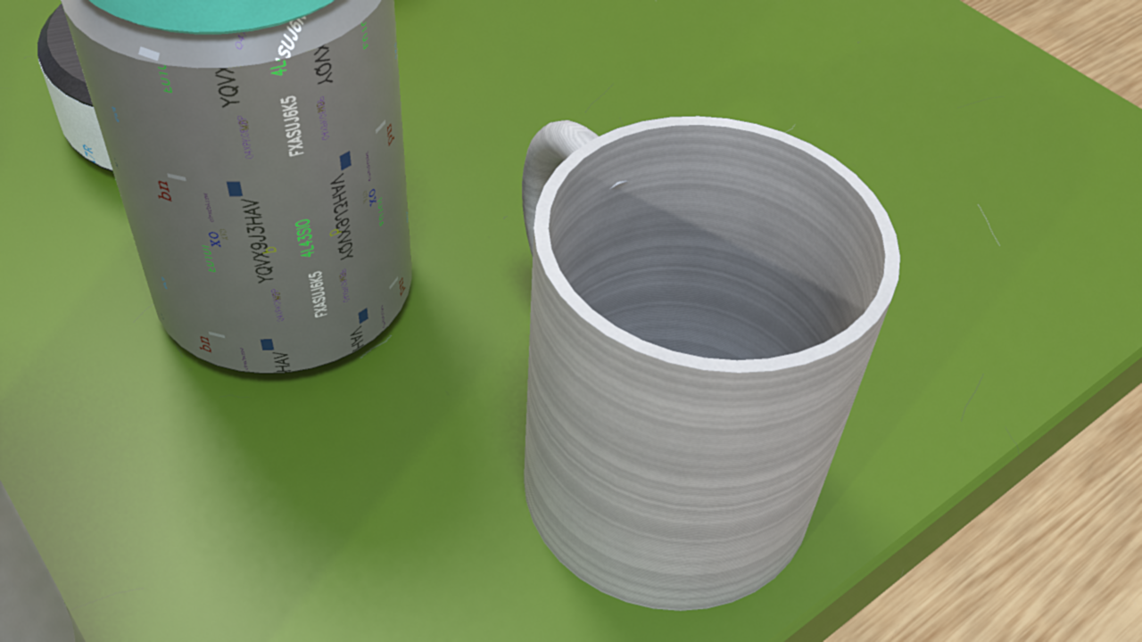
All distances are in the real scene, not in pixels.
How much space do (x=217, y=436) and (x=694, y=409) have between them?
14.9 centimetres

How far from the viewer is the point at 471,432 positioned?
0.329 metres

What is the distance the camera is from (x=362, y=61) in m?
0.277

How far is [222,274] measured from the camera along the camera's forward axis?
30.3 cm

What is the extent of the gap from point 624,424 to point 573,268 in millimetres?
57

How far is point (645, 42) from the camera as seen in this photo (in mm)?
455

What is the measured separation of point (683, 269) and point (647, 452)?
7.5 centimetres

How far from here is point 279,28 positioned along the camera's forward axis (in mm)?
259

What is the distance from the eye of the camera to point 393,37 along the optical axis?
292 millimetres

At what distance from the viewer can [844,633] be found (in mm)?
1203

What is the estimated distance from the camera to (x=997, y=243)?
390mm

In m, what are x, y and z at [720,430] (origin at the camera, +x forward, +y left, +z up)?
(0.241, -0.030, -0.022)

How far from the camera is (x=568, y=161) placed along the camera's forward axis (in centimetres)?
26.5

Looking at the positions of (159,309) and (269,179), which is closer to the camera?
(269,179)

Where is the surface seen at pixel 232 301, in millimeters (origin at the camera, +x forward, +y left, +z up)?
(310, 88, 5)

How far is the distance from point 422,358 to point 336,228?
0.189ft

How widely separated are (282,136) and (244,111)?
0.011 metres

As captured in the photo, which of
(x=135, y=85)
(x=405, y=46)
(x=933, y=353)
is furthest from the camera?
(x=405, y=46)

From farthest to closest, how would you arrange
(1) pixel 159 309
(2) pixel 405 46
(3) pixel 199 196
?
(2) pixel 405 46 → (1) pixel 159 309 → (3) pixel 199 196

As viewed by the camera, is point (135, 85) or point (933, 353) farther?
point (933, 353)

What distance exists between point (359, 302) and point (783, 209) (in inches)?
4.64

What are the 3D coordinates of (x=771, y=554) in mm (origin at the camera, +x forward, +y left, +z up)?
(289, -48, -56)

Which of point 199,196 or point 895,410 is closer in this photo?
point 199,196
